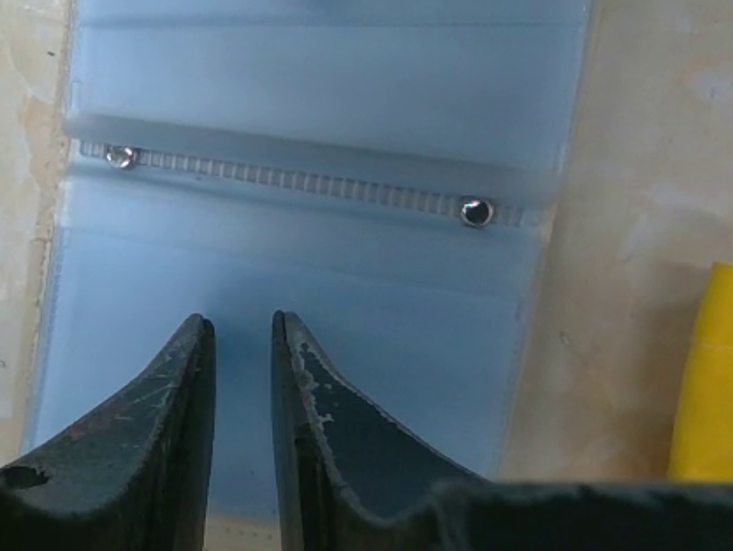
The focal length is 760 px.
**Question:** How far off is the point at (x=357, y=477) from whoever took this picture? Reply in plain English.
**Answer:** The point at (x=357, y=477) sits 3 inches from the camera.

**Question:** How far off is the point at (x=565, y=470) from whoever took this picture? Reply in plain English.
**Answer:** The point at (x=565, y=470) sits 7 inches from the camera.

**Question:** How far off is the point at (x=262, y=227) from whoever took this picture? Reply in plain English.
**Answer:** The point at (x=262, y=227) sits 6 inches from the camera.

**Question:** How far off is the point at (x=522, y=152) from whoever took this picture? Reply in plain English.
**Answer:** The point at (x=522, y=152) sits 6 inches from the camera.

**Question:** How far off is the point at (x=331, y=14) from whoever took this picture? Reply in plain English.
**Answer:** The point at (x=331, y=14) sits 6 inches from the camera.

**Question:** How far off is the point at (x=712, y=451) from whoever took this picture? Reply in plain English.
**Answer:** The point at (x=712, y=451) sits 6 inches from the camera.

